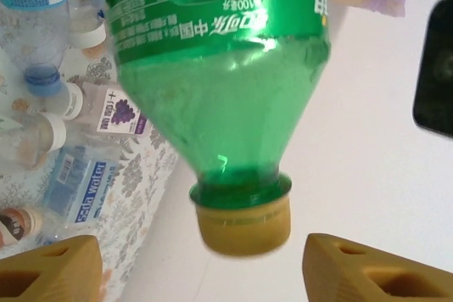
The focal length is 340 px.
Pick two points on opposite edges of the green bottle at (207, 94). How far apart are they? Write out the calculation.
Real size ≈ 5.0 cm
Edges: (133, 99), (313, 88)
Size in the image = √((313 - 133)² + (99 - 88)²) = 180 px
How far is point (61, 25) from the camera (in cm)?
29.7
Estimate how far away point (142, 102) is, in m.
0.09
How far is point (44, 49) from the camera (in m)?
0.31
